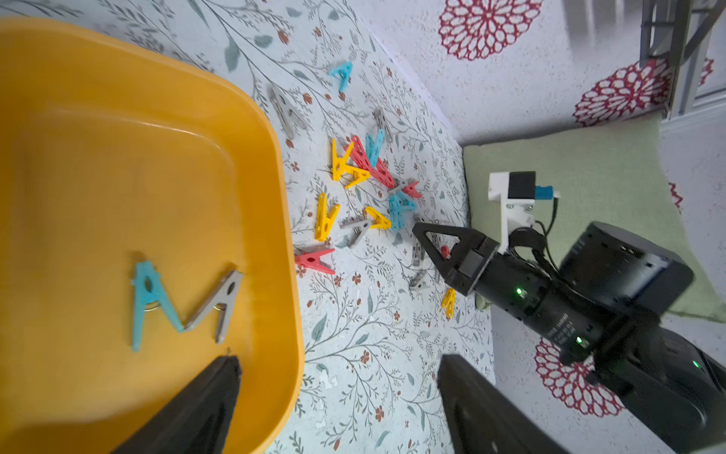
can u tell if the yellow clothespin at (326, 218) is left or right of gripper left
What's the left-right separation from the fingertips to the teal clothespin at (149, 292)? left 13.7 cm
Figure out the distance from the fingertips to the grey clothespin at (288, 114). approx. 28.7 cm
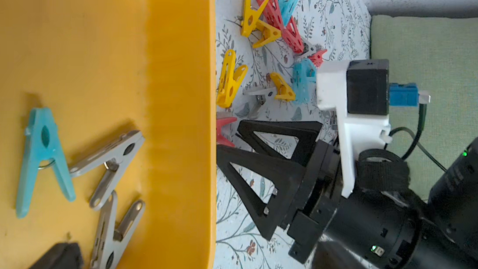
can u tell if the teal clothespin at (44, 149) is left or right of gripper left
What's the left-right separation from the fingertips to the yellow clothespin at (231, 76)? right 2.9 cm
